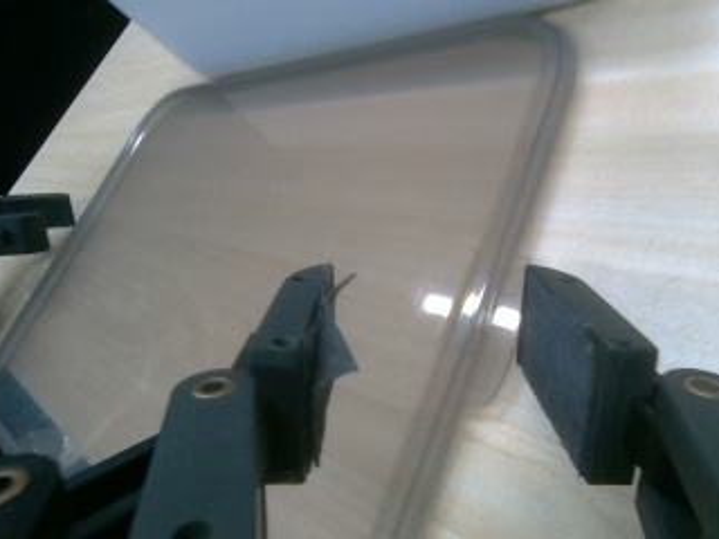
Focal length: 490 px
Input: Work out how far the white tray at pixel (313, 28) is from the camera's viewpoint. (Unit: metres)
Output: 0.249
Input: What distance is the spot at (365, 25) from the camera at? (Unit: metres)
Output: 0.231
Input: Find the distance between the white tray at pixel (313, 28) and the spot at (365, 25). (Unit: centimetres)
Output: 3.3
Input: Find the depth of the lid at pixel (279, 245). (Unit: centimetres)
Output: 21.0
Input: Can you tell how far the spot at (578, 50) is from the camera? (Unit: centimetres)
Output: 16.4
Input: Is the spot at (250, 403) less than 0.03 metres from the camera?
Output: No
